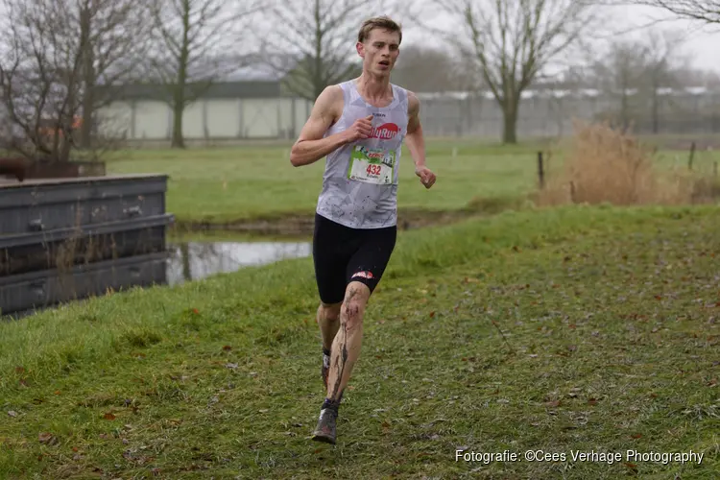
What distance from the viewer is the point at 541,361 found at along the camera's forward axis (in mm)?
7723

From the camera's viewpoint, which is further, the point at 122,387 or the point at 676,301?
the point at 676,301

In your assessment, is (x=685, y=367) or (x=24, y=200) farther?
(x=24, y=200)

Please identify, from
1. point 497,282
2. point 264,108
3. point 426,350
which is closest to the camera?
point 426,350

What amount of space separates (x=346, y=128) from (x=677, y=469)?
245cm

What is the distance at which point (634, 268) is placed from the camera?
1276 cm

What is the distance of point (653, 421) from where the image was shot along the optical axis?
5910 mm

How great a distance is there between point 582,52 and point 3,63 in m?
39.2

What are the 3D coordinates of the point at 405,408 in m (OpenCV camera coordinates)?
(0.27, 1.01, 6.52)

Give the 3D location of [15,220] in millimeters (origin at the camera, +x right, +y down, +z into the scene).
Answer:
(-5081, -291, 15992)

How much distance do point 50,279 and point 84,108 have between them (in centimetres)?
618

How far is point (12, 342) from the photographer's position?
8484 millimetres

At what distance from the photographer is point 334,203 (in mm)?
6020

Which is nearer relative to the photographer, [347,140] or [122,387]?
[347,140]

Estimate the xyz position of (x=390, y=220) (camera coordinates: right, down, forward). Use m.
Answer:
(0.17, -0.11, 6.11)

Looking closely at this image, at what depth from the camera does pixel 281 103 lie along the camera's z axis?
65.9m

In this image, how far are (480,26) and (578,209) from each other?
3610 cm

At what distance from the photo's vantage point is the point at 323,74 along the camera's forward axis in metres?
49.6

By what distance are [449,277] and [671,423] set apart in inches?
269

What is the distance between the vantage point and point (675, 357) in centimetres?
763

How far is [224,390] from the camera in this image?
7.18 meters

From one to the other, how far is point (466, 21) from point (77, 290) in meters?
42.3

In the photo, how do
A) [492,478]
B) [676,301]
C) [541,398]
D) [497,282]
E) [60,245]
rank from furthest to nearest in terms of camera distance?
[60,245]
[497,282]
[676,301]
[541,398]
[492,478]
